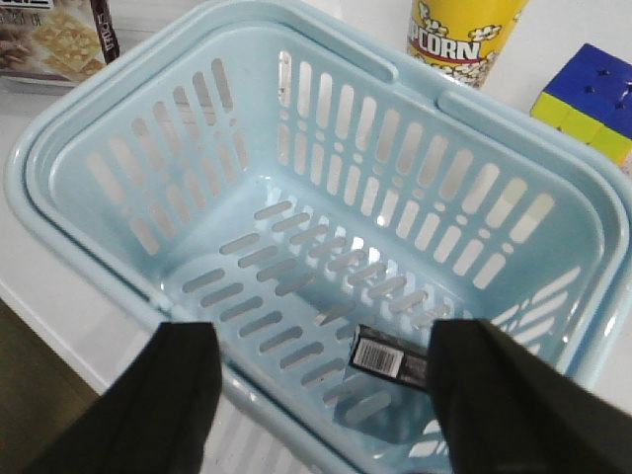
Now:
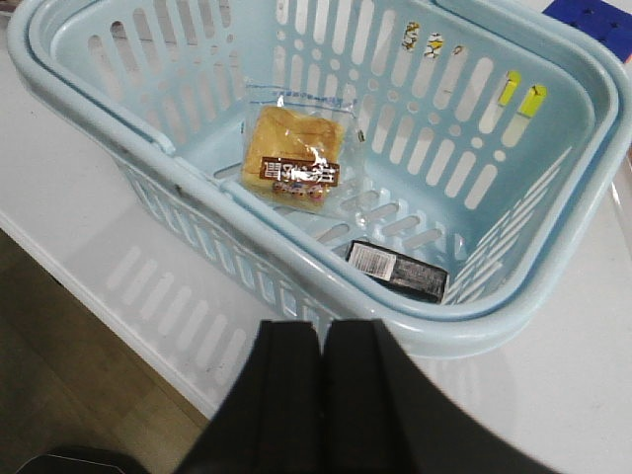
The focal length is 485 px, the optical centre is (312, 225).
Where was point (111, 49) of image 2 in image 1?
[111, 159]
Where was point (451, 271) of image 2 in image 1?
hidden
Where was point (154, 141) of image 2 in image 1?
[151, 298]
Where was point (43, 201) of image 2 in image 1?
[53, 283]
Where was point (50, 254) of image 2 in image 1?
[61, 340]
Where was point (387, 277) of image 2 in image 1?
[394, 374]
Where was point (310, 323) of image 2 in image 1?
on the gripper
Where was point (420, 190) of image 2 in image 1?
[427, 264]
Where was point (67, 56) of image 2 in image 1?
[66, 182]
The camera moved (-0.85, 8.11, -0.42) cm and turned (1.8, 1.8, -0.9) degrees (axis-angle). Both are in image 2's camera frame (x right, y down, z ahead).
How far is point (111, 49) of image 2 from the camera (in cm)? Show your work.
Match in image 1: (111, 159)
Lens distortion: small
With the camera's turn undone = (111, 159) rotated by (-1.8, -1.8, 0.9) degrees = (95, 170)
Disparity in y = 170 - 49 = 121 px
Pixels from centre = 170 - 225 = -55 px
Depth = (focal length · move down - pixels from centre · move ahead) / disparity = (485 · 8.11 - (-55) · (-0.42)) / 121 = (3933.35 - 23.1) / 121 = 3910.25 / 121 = 32.3 cm
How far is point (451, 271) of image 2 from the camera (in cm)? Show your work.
Match in image 1: hidden, so can't triangulate
Estimated depth ≈ 40.4 cm
